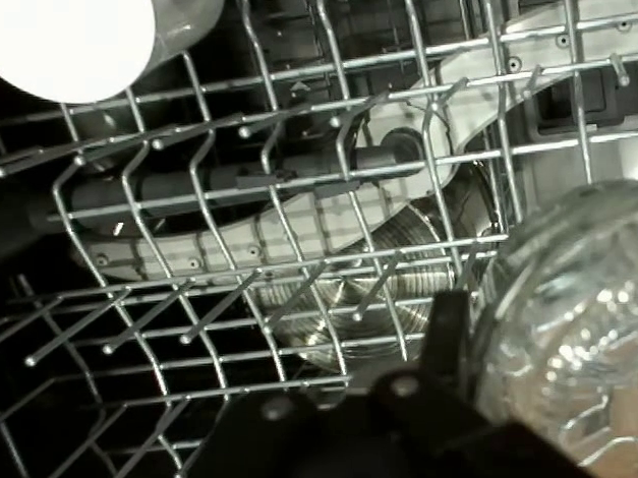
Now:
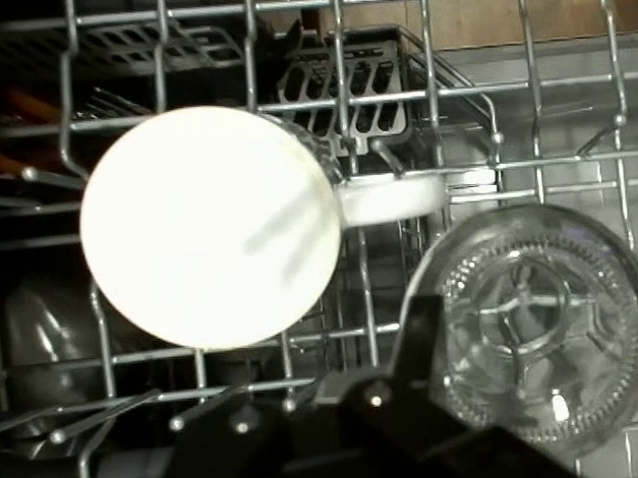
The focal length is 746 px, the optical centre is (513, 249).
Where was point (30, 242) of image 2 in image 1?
out of view
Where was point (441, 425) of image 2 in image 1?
on the gripper
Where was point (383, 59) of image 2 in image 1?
out of view
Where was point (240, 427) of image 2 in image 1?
on the gripper
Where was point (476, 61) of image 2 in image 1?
out of view
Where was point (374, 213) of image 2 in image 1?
out of view
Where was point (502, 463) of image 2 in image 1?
on the gripper
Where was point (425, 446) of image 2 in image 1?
on the gripper
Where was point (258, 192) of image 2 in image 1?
out of view
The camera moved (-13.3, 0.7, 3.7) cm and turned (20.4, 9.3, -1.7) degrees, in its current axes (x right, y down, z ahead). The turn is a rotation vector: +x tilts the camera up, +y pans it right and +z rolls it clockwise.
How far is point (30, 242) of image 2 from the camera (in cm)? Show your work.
Same point in image 1: out of view, so can't triangulate
Depth by eye ≈ 34.3 cm
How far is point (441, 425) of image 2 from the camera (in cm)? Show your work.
Same point in image 1: it moves with the camera, so can't triangulate
Depth by eye ≈ 10.7 cm
